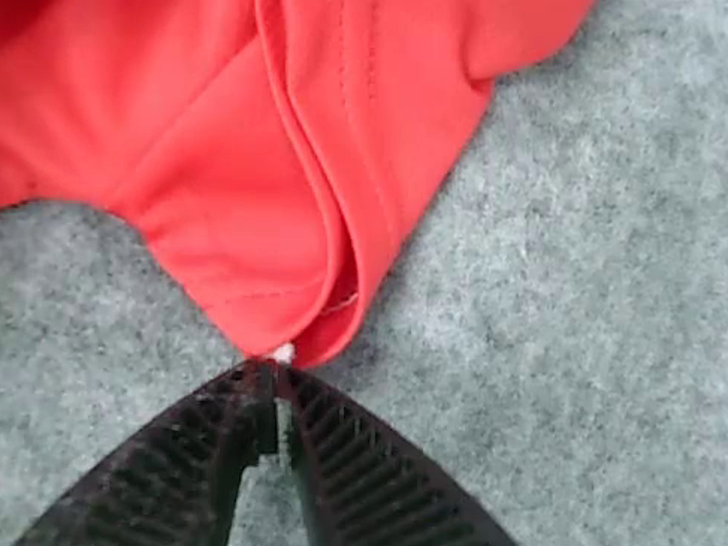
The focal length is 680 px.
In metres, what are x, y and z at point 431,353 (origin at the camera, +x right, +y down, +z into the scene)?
(0.014, 0.017, 0.143)

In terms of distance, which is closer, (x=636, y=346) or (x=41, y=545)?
(x=41, y=545)

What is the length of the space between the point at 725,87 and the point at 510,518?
0.11 metres

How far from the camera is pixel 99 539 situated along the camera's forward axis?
0.276ft

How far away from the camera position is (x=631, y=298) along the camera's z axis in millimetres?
153

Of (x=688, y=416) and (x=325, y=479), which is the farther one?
(x=688, y=416)

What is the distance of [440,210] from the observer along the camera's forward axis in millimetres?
145

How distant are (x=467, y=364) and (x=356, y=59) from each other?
0.215 feet

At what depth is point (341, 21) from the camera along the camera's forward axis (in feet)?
0.42

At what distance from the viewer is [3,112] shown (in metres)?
0.12

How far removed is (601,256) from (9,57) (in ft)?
0.41

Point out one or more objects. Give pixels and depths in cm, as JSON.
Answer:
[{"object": "red shirt", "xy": [224, 120], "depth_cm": 12.4}]

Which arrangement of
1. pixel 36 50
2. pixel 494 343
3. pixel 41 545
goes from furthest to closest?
pixel 494 343
pixel 36 50
pixel 41 545

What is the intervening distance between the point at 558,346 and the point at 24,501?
11.3 cm

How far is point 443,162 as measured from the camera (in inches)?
5.37

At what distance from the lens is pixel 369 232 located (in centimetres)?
12.7

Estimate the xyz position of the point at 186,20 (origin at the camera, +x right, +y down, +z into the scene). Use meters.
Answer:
(-0.034, -0.048, 0.128)

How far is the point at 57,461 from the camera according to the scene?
0.13 m
